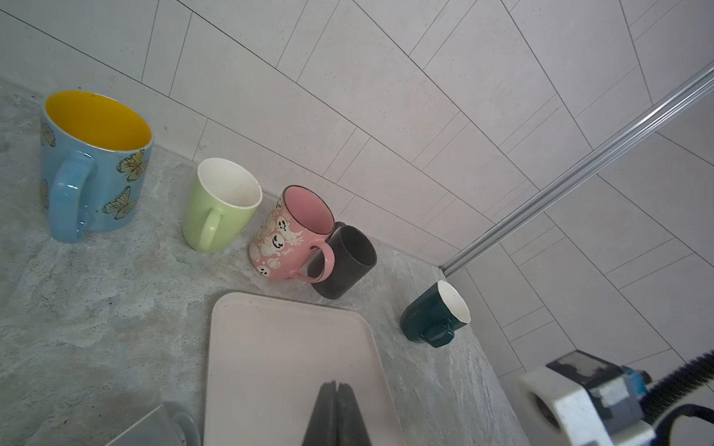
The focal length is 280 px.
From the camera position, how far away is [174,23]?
367mm

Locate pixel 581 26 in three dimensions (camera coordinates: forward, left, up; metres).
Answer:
(0.531, -0.381, 0.313)

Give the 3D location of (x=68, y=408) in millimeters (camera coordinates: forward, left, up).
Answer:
(192, 234, -140)

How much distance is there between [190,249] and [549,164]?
2.722 ft

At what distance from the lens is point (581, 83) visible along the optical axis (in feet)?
2.003

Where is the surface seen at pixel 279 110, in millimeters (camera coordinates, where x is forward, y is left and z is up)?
(481, 139, 183)

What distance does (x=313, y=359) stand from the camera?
0.375 meters

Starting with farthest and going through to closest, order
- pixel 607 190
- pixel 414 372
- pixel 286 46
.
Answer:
pixel 607 190
pixel 414 372
pixel 286 46

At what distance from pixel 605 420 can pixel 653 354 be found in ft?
2.096

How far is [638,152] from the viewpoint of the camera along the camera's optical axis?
0.718 meters

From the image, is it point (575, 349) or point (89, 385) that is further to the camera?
point (575, 349)

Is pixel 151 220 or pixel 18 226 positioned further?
pixel 151 220

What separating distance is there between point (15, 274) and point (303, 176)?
0.435m

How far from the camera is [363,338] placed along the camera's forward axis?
0.465 meters

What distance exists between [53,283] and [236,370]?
0.196 meters

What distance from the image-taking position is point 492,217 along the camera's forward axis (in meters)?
0.842

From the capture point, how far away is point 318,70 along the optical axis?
1.506 ft

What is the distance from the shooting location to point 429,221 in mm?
790

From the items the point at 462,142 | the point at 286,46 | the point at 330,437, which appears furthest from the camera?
the point at 462,142

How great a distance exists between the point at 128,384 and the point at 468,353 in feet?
2.212

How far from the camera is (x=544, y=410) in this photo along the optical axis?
0.564 feet

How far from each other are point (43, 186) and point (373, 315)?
19.17 inches

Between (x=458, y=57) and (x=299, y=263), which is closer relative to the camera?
(x=299, y=263)
